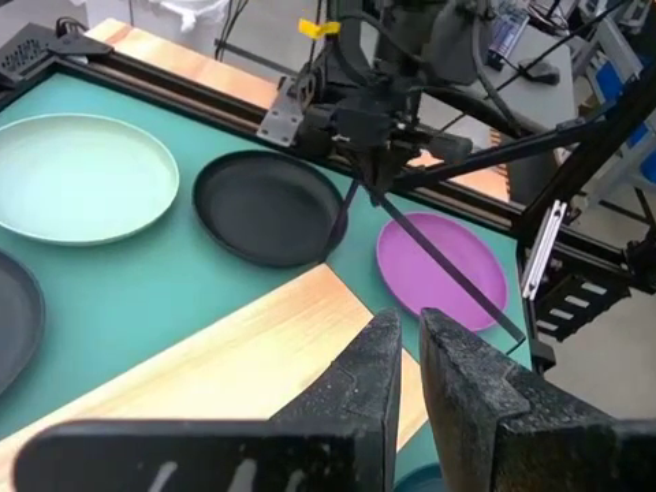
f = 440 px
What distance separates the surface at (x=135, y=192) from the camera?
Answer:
53.9 centimetres
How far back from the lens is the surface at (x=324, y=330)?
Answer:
45.3 centimetres
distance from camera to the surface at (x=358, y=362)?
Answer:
7.3 centimetres
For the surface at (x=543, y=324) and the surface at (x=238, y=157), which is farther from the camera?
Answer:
The surface at (x=543, y=324)
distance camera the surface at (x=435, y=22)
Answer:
35.5 centimetres
